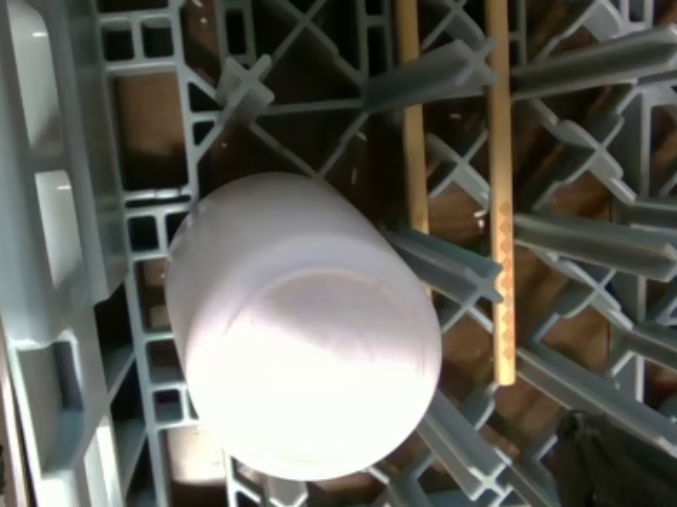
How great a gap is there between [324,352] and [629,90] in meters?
0.176

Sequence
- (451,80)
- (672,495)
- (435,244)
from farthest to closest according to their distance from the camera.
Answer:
(435,244) > (451,80) > (672,495)

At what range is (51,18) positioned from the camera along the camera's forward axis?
138 mm

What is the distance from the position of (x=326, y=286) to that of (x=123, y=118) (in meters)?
0.128

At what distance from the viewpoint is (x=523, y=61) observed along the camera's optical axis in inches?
8.41

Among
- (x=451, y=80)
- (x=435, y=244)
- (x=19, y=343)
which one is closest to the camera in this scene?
(x=19, y=343)

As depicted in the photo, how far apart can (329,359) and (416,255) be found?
6.3cm

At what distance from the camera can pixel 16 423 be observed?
0.208 m

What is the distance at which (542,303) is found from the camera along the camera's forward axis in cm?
25.1

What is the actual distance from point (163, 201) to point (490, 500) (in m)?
0.182

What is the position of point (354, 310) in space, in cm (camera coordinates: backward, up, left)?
(-11.9, -1.2, -0.3)

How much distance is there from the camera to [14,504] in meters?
0.214

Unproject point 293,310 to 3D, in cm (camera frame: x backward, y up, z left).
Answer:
(-11.6, -1.2, 1.0)

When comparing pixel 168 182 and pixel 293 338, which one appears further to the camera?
pixel 168 182

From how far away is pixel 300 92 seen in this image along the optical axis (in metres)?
0.206

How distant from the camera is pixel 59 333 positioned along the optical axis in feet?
0.397

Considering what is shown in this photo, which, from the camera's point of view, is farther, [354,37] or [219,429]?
[354,37]

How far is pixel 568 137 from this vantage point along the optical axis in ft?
0.734

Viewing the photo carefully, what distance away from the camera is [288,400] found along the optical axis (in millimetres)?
119

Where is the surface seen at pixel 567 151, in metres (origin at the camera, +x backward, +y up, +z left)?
(-0.231, 0.040, -0.087)

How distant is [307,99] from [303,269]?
10.9 cm

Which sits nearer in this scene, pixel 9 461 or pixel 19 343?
pixel 19 343

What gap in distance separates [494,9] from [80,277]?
16.3 cm
